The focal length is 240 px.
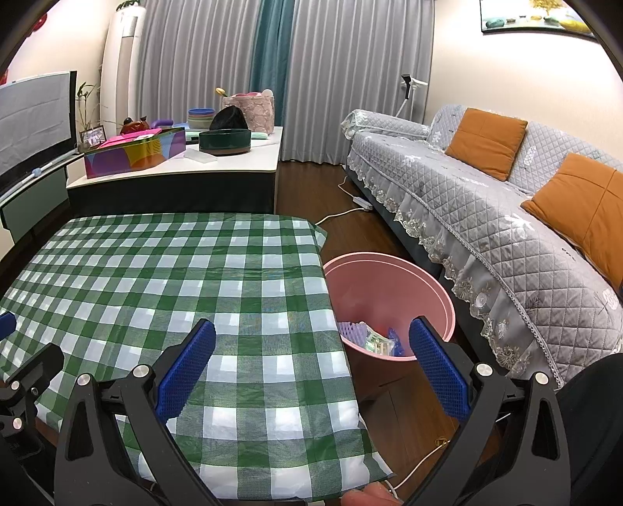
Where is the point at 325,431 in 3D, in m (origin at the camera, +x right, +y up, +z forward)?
(0.013, -0.155, 0.169)

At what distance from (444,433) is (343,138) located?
7.678 feet

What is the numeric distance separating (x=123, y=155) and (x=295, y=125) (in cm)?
193.7

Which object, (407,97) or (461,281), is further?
(407,97)

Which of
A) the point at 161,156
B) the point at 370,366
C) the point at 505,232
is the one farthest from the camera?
the point at 161,156

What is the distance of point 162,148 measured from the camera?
1.515ft

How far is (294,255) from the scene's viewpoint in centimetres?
37.9

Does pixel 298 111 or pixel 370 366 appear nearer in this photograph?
pixel 370 366

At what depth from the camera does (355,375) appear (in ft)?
1.077

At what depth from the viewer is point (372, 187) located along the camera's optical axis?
1283mm

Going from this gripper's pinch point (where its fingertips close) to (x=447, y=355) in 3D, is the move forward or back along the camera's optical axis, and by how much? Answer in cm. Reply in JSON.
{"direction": "back", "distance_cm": 5.4}

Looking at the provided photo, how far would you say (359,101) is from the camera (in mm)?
1913

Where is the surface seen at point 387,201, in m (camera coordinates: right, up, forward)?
(0.355, 0.256, 1.062)

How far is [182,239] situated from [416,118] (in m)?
2.441

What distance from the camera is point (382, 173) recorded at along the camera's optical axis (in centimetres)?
111.7

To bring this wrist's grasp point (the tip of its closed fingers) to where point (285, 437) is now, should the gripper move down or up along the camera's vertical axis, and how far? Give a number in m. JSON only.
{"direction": "down", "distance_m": 0.120}

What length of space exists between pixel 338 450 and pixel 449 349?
0.491ft

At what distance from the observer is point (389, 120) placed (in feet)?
5.156

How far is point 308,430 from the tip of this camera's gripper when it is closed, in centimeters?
12.3

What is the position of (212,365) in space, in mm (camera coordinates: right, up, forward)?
(-101, -112, 212)

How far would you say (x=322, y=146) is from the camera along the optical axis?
7.101ft

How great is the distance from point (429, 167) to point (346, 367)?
0.792 meters

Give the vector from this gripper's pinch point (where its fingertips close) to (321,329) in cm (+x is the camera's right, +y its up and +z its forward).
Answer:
(1.0, -4.9, 13.7)

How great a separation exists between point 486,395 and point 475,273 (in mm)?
614

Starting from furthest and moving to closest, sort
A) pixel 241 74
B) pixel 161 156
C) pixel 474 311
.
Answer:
pixel 241 74 → pixel 474 311 → pixel 161 156

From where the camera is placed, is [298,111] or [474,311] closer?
[474,311]

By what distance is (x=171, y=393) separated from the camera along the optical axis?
61 millimetres
